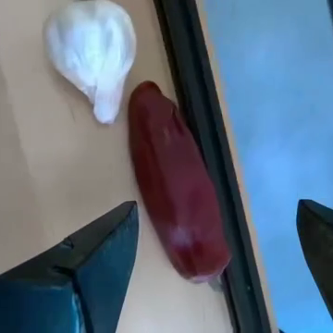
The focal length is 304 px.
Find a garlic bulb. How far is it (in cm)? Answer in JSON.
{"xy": [94, 51], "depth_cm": 15.4}
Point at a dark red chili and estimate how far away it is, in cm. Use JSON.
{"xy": [178, 208], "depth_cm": 17.8}
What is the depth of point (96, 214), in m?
0.19
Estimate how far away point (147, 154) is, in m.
0.18
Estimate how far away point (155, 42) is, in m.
0.20
